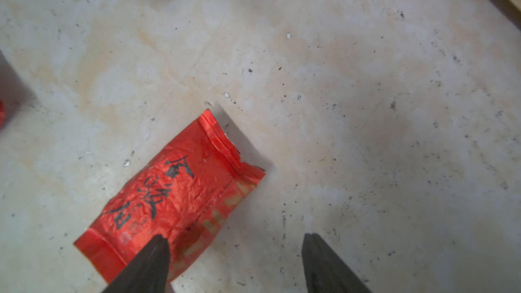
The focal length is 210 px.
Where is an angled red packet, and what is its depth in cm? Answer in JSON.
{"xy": [177, 200], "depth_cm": 10.8}
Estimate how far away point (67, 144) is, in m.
0.133
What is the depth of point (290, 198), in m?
0.136
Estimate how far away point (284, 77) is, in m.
0.149
